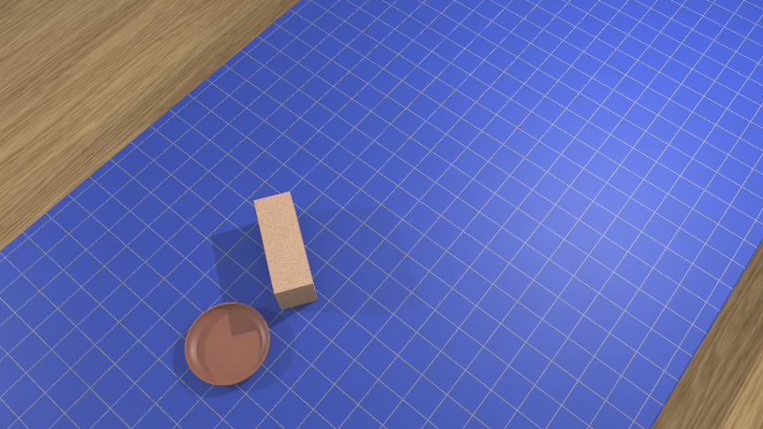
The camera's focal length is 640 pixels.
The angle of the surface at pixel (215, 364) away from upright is 90 deg.
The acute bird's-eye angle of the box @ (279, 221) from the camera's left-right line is 74 deg.
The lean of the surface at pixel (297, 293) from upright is 0 deg.
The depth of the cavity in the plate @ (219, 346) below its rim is 1.4 cm.
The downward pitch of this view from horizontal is 63 deg.
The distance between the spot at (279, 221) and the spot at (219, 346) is 22.3 cm.
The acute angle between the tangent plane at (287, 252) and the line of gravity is 90 deg.
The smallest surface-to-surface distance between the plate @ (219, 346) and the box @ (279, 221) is 3.1 cm.
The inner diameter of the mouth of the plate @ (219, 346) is 12.9 cm.
